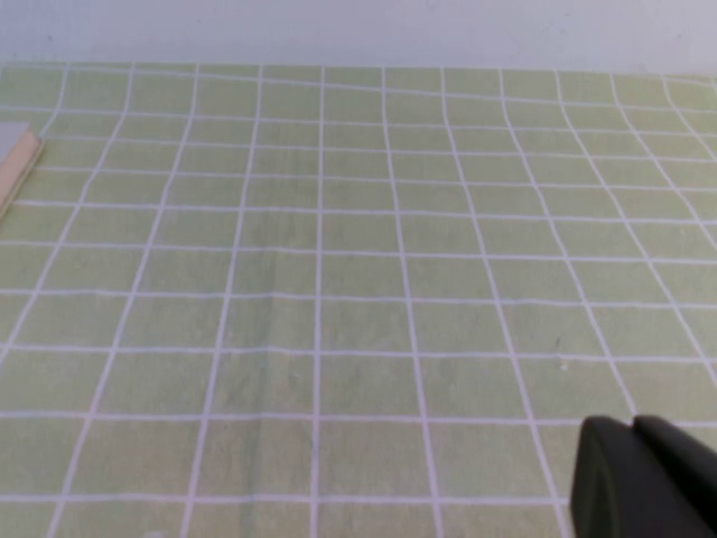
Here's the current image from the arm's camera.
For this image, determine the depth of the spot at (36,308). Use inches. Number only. 13.2
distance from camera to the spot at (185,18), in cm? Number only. 51.5
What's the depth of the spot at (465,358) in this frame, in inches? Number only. 13.1
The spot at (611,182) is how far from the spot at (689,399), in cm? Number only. 18.9
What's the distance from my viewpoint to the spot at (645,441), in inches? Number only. 4.1
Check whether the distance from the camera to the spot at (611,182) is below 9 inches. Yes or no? No.
